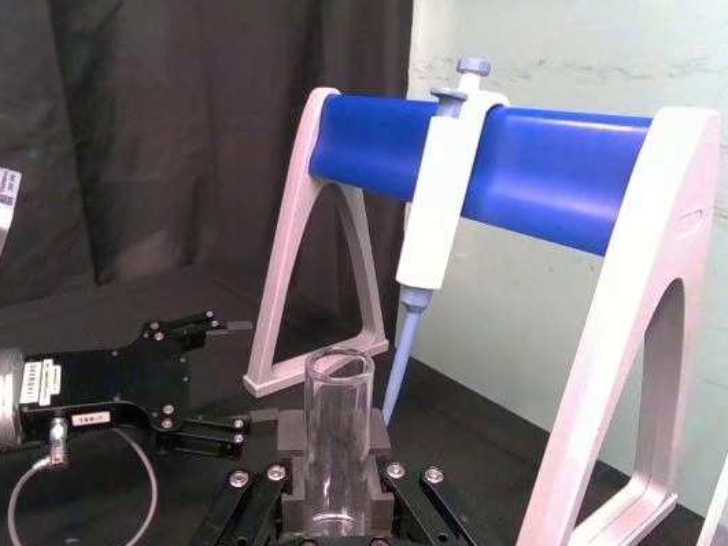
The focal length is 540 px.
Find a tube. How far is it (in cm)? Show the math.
Location: (350, 395)
Edges: (306, 441), (369, 443)
Size in pixels = √((369 − 306)² + (443 − 441)²) = 63 px
True size ≈ 1.6 cm
Depth = focal length × true size / size in pixels = 540 × 1.6 / 63 = 13.7 cm
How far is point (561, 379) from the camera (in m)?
0.79
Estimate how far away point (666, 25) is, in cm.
57.3
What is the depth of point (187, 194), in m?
0.79
